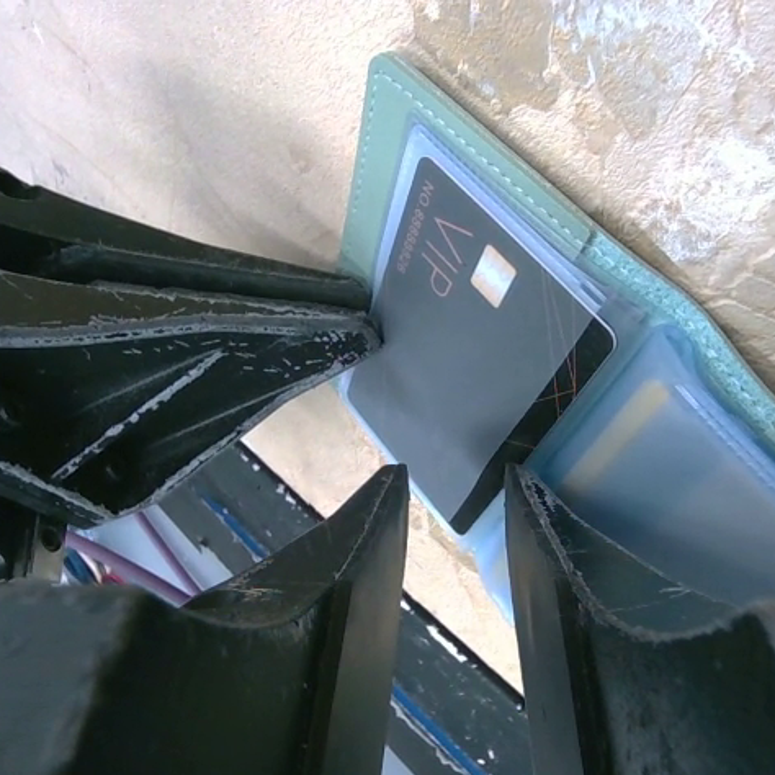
Is the fingertip distance to the black credit card shorter than 2 in?
A. Yes
B. No
Answer:
A
